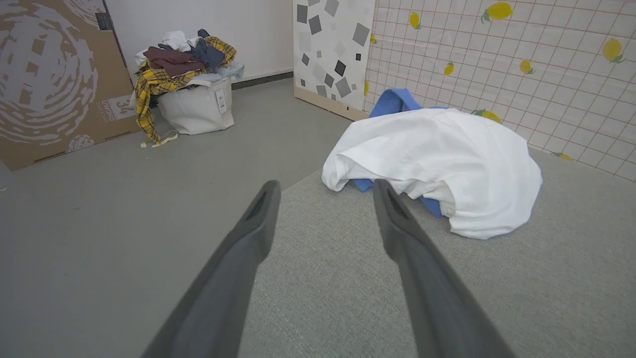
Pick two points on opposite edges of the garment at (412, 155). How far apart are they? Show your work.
Real size: about 24.7 cm
Edges: (344, 131), (536, 199)
Size in pixels = sqrt((536 - 344)^2 + (199 - 131)^2) = 204 px
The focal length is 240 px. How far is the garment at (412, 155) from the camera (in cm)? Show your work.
Depth = focal length * real size / size in pixels = 240 * 24.7 / 204 = 29.1 cm
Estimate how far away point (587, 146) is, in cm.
70.9
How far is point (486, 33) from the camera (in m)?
0.784
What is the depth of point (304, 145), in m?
1.149
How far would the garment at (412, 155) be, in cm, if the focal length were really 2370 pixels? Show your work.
Depth = focal length * real size / size in pixels = 2370 * 24.7 / 204 = 287.0 cm
